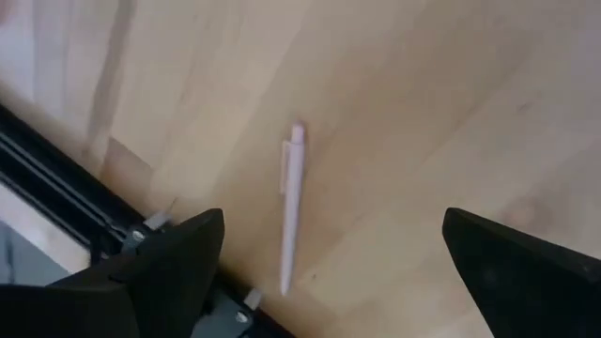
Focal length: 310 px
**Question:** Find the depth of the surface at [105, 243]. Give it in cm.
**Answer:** 29.8 centimeters

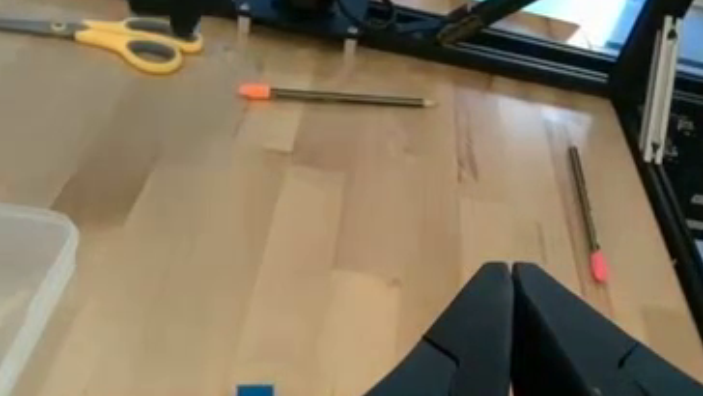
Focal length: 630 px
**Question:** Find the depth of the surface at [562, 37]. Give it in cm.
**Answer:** 72.2 centimeters

